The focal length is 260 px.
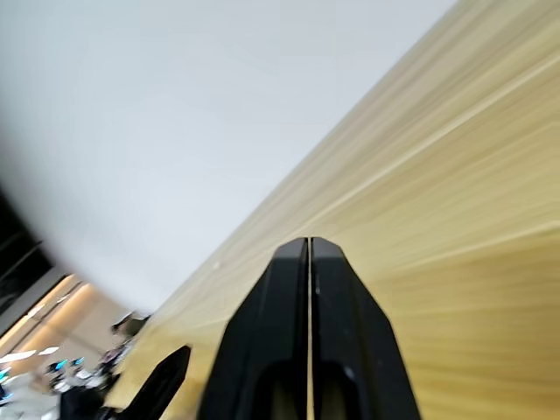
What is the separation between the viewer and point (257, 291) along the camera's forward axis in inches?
2.69

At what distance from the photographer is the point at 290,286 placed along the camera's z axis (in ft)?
0.22

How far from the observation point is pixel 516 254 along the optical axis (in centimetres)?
13.7

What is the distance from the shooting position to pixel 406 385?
0.169 ft

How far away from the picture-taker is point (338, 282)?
0.07 meters

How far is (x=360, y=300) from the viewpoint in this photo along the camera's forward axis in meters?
0.07

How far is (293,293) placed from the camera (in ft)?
0.21

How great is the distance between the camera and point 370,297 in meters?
0.07

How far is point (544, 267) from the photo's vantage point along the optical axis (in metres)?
0.13
